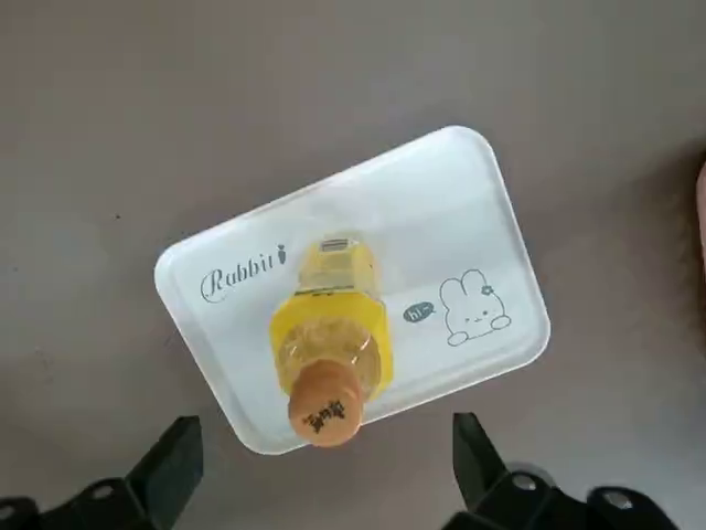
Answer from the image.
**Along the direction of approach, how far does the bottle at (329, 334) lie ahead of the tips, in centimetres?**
3.8 centimetres forward.

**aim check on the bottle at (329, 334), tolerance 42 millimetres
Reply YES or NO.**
YES

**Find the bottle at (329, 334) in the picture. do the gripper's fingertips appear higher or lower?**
Lower.

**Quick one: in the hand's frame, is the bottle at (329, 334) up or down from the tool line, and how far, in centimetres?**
2.1 centimetres up.

